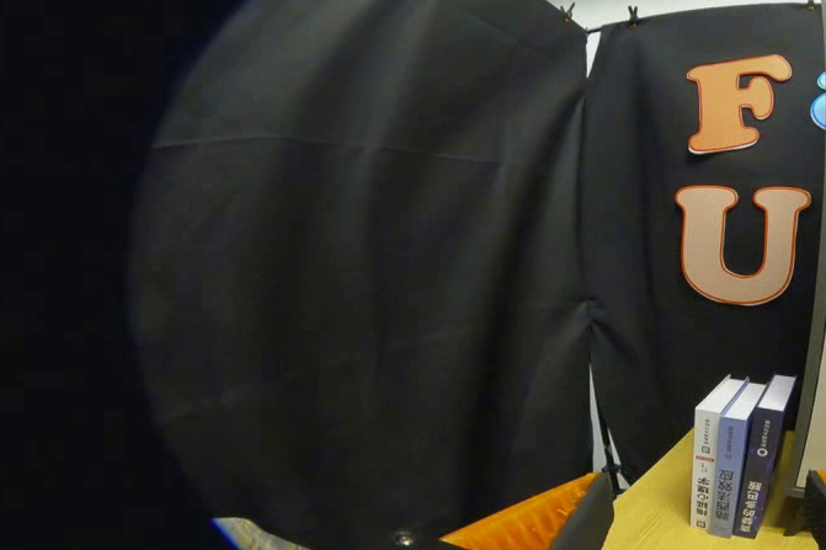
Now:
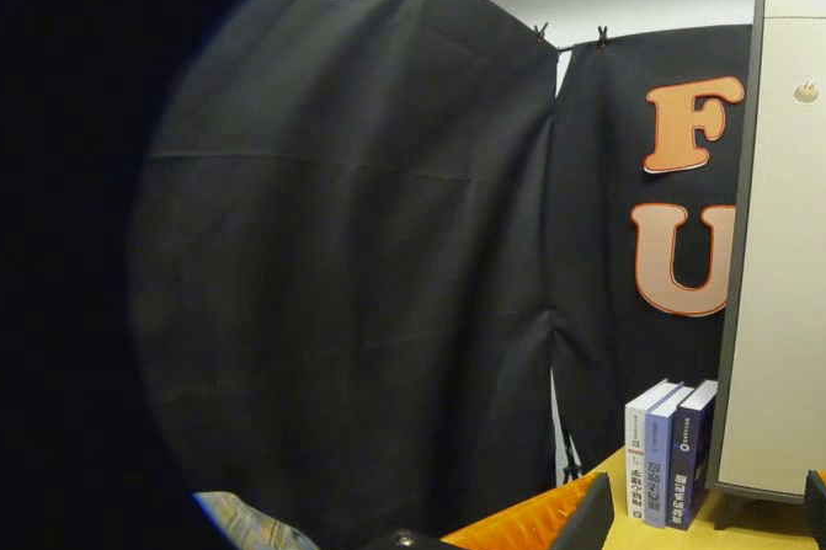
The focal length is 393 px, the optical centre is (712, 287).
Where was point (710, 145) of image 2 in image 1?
[759, 124]
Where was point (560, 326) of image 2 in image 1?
[599, 319]
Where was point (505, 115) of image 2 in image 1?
[535, 95]
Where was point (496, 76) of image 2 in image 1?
[525, 55]
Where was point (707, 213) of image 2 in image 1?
[760, 195]
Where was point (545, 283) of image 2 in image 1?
[583, 273]
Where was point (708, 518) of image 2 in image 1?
[776, 524]
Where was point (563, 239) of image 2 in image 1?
[601, 226]
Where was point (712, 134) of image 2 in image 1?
[760, 113]
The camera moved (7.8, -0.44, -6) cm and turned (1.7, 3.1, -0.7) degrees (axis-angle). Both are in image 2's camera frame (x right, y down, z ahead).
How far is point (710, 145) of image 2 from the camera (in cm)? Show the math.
Match in image 1: (759, 124)
Lens distortion: too large to triangulate
Depth ≈ 98.5 cm
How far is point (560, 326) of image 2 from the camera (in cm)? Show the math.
Match in image 1: (599, 319)
Lens distortion: too large to triangulate
Depth ≈ 112.1 cm
